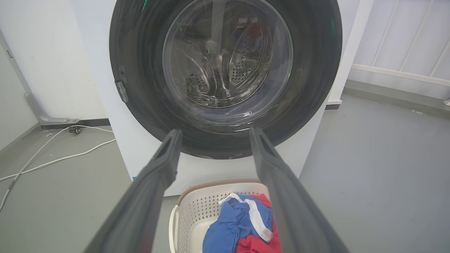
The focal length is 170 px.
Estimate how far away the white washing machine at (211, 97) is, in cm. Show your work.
Physical size ≈ 53.8 cm
Endpoints: (102, 97), (326, 97)
Size in pixels = 326 − 102 = 224 px
Distance = focal length × physical size / size in pixels = 170 × 53.8 / 224 = 40.8 cm
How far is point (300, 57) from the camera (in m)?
0.386
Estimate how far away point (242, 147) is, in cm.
47.9
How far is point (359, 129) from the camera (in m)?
1.062
